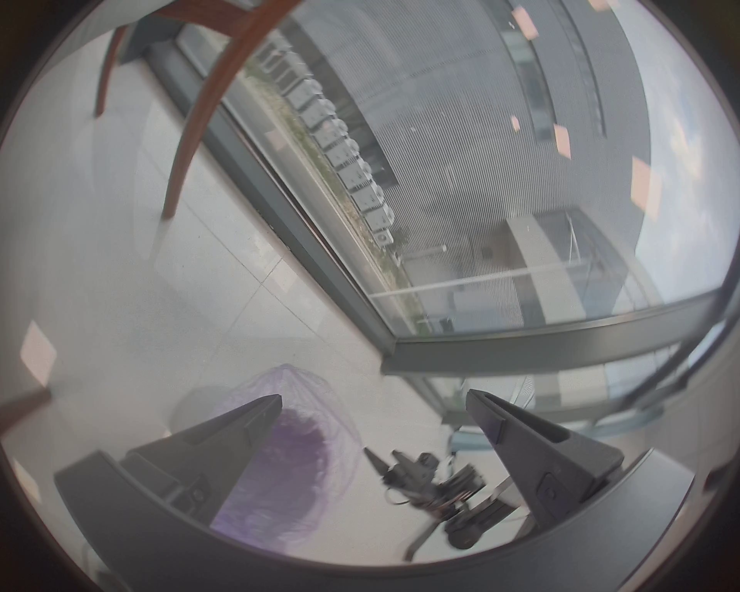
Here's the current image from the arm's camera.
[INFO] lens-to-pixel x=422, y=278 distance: 64.3 centimetres.
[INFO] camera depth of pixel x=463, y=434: 205.7 centimetres.
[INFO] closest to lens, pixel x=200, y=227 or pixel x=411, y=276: Pixel x=200, y=227.
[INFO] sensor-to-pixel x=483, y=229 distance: 45.9 centimetres.
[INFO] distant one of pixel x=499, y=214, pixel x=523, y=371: Pixel x=523, y=371.
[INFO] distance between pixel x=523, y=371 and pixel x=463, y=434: 216.4 centimetres.
